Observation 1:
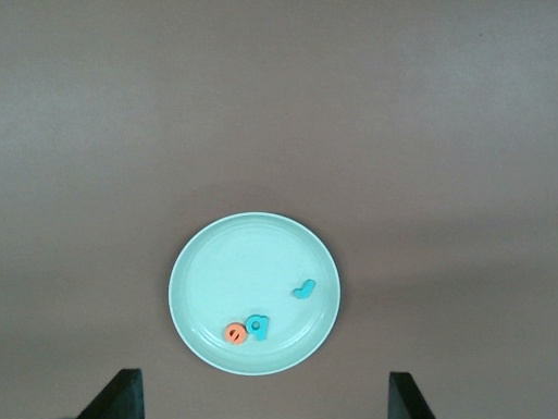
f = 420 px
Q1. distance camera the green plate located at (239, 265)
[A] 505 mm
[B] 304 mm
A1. A

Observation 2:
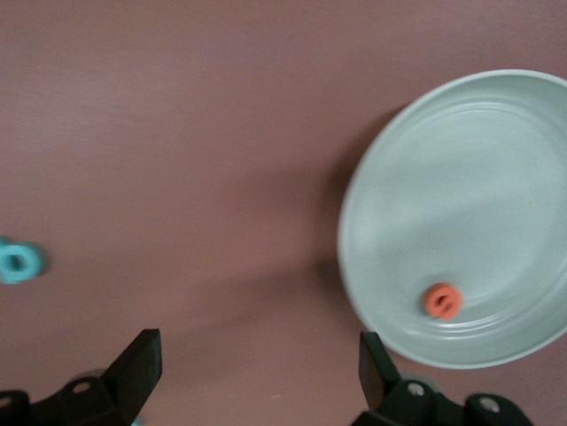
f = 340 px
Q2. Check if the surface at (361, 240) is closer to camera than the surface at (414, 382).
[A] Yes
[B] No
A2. B

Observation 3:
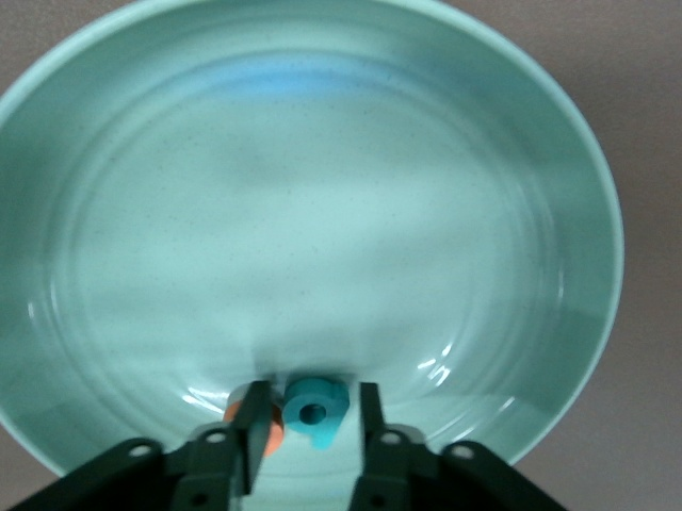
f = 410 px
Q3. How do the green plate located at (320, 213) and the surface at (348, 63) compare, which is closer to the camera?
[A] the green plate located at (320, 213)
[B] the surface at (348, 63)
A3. B

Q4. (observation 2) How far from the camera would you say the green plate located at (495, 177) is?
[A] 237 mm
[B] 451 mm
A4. A

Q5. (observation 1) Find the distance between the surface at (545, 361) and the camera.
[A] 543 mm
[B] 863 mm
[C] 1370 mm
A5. A

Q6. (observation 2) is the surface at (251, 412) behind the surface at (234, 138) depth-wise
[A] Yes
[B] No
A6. A

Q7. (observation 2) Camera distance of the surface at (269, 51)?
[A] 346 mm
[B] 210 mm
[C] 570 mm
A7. B

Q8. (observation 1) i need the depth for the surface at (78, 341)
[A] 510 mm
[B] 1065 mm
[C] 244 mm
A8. A

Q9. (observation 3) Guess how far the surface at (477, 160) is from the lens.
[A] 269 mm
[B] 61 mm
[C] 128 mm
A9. C

